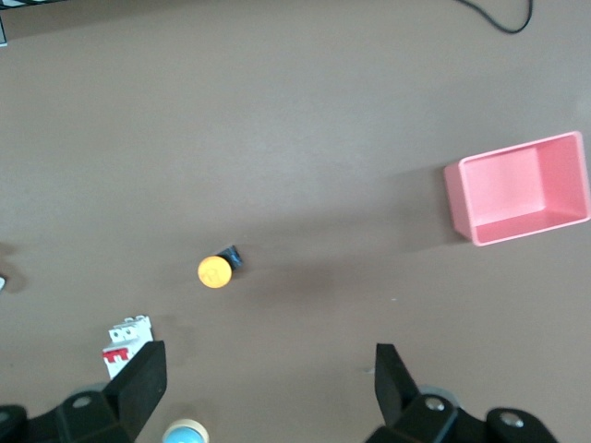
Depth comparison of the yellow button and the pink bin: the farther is the pink bin.
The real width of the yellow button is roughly 39 millimeters.
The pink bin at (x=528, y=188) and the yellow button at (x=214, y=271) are 436 millimeters apart.
